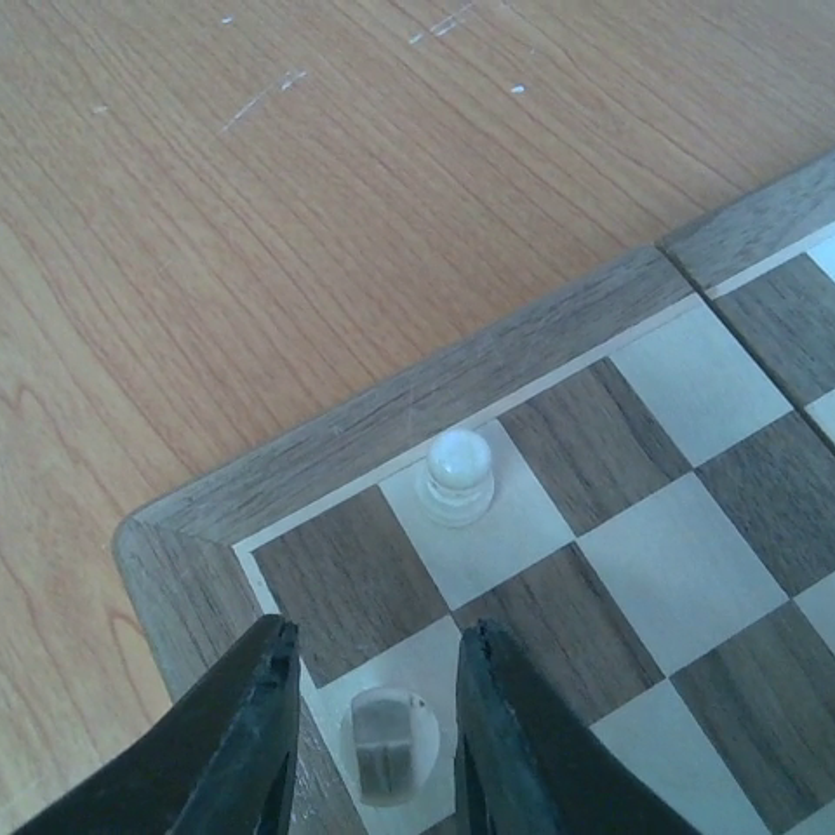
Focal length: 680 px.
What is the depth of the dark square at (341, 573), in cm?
13.5
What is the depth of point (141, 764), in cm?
5.5
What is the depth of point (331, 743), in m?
0.128
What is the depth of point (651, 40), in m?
0.223
